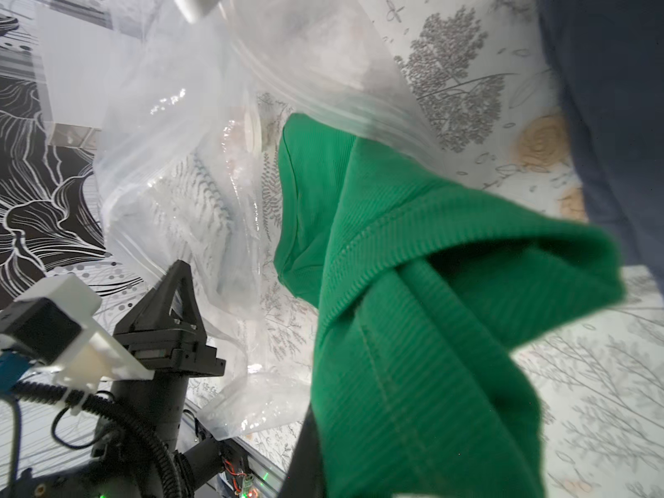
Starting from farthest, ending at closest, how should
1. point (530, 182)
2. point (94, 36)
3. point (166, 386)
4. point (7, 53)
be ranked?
point (7, 53) → point (94, 36) → point (166, 386) → point (530, 182)

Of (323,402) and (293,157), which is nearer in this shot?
(323,402)

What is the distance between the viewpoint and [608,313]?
15.7cm

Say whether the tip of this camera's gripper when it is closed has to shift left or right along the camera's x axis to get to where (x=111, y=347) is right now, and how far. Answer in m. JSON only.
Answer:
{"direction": "left", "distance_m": 0.156}

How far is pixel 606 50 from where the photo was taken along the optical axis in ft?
0.41

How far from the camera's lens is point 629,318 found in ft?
0.50

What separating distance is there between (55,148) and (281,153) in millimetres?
668

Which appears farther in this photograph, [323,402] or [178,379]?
[178,379]

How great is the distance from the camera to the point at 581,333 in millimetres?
166

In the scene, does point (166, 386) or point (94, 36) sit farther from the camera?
point (94, 36)

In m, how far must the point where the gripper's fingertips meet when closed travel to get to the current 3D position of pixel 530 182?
0.17

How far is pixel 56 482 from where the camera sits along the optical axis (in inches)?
5.74

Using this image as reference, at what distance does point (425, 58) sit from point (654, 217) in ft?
0.52

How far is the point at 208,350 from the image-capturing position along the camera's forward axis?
0.838ft

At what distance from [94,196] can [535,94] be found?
33.94 inches

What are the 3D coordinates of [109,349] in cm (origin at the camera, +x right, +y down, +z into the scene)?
(-15.7, 6.6, 19.7)

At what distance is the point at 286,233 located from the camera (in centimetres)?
30.8

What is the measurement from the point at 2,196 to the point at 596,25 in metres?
0.91

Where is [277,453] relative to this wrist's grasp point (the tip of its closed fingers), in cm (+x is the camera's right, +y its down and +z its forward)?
(-8.4, 23.8, 32.8)

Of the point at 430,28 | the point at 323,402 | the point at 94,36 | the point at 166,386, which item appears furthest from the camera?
the point at 94,36

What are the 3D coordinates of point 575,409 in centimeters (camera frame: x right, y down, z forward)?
(15.1, 9.3, 17.3)

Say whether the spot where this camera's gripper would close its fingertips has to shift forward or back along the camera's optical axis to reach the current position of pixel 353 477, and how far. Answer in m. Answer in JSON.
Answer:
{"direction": "back", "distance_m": 0.040}

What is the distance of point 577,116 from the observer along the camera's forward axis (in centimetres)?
14.6

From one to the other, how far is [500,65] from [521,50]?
0.037 feet

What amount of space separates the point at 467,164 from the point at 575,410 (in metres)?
0.16

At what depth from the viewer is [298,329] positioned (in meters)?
0.35

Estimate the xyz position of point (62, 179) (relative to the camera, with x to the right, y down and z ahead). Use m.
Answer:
(-0.615, -0.149, 0.632)
